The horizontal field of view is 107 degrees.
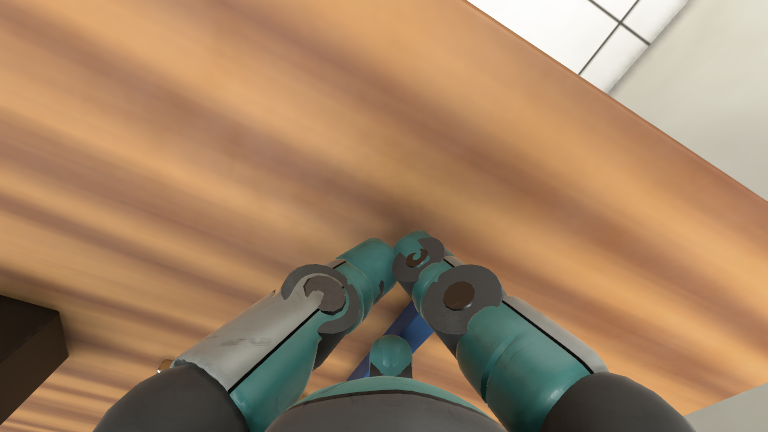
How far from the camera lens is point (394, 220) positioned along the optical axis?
0.139m

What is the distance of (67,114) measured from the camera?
11.6 cm

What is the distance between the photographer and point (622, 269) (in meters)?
0.151

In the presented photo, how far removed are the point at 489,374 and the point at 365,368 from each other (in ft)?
0.492

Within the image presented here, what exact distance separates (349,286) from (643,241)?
14.8 centimetres

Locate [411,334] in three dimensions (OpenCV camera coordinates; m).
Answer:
(0.016, 0.067, 0.162)

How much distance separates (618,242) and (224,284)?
0.697 ft

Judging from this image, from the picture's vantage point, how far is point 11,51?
104 millimetres

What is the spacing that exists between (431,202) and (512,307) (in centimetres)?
7.0

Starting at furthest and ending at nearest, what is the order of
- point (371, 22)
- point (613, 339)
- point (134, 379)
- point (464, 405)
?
point (134, 379), point (613, 339), point (371, 22), point (464, 405)

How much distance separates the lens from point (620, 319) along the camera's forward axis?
0.172 meters

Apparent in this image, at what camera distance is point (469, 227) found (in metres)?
0.139

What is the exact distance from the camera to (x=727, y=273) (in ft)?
0.492

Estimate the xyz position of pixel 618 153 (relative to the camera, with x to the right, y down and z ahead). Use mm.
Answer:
(96, -26, 117)

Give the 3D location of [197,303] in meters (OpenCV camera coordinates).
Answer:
(-0.116, 0.054, 0.178)

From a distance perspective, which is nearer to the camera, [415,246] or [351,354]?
[415,246]

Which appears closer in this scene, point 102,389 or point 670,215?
point 670,215

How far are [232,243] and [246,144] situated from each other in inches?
2.28

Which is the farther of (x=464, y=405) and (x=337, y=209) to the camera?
(x=337, y=209)

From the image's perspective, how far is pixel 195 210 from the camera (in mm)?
140

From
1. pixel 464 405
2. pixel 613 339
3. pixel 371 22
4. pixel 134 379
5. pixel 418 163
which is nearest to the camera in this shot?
pixel 464 405

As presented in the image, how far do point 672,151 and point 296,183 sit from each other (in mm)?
157

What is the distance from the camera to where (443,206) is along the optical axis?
0.133 m
